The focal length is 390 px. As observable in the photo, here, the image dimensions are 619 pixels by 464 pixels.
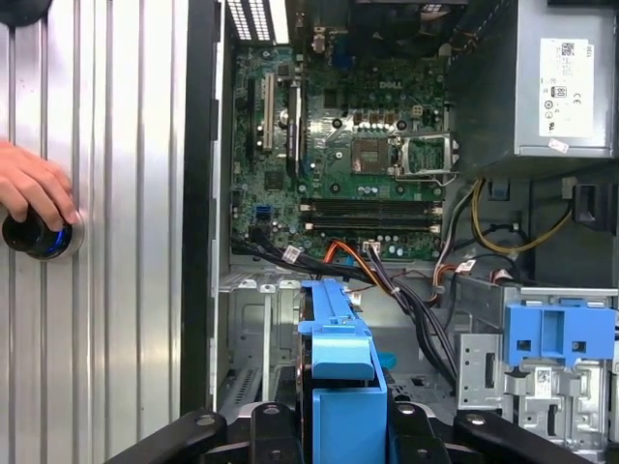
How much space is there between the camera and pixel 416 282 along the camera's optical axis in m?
0.450

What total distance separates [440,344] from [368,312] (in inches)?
4.61

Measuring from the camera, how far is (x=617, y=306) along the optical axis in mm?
295

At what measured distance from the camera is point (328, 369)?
0.111 metres

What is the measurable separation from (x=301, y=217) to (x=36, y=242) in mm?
293

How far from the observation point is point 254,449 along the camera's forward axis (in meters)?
0.088

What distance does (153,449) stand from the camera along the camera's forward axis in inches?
3.63

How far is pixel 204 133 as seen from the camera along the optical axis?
11.30 inches

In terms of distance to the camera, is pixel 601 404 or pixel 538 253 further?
pixel 538 253

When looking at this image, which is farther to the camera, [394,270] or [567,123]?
[394,270]

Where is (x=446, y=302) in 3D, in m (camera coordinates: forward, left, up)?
(0.403, -0.147, -0.069)

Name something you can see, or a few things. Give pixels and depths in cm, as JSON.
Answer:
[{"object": "blue knob", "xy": [38, 238], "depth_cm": 41.7}]

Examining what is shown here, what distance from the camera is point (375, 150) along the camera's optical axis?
44.2 cm

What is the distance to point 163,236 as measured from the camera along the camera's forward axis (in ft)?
1.525

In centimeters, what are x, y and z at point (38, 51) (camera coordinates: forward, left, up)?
(46.5, 32.9, 22.6)

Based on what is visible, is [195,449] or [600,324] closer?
[195,449]

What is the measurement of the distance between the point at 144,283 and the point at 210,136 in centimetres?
25.4

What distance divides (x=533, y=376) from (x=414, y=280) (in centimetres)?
17.0
